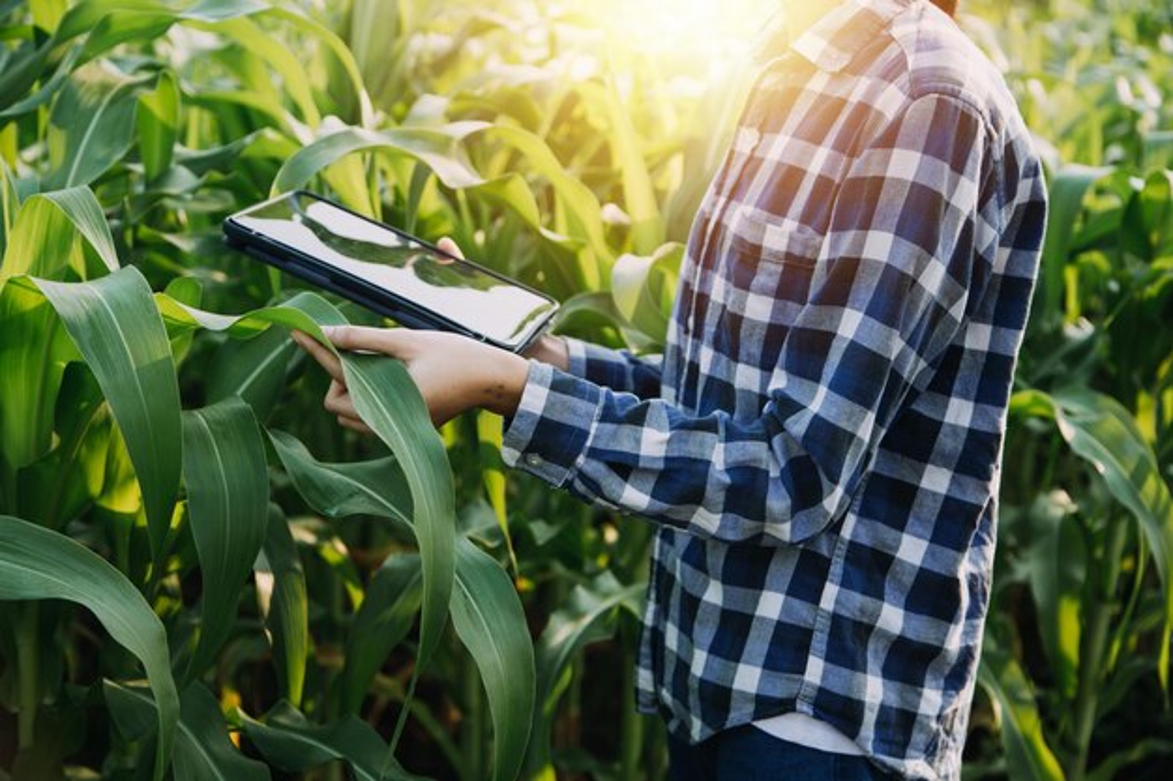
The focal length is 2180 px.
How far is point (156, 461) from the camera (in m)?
1.54
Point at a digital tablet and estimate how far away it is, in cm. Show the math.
Position in the image: (388, 270)
Edge pixels: (235, 214), (546, 326)
Span in pixels = sqrt((546 - 235)^2 + (326 - 214)^2) = 331 px
Physical span ≈ 25.6 cm
Distance from the camera = focal length * physical span / span in pixels = 2180 * 25.6 / 331 = 168.6 cm
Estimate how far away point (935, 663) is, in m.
1.64
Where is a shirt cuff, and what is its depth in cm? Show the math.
Position in the image: (551, 424)
Edge pixels: (536, 474), (566, 373)
Span in pixels = sqrt((566 - 536)^2 + (474 - 373)^2) = 105 px
Physical span ≈ 7.5 cm
Distance from the camera = focal length * physical span / span in pixels = 2180 * 7.5 / 105 = 155.7 cm
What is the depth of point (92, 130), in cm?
211.9
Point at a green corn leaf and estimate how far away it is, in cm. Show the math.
Position in the image: (390, 426)
Edge pixels: (282, 306), (450, 598)
Span in pixels = sqrt((450 - 282)^2 + (598 - 306)^2) = 337 px
Physical span ≈ 23.8 cm
Distance from the camera = focal length * physical span / span in pixels = 2180 * 23.8 / 337 = 154.0 cm
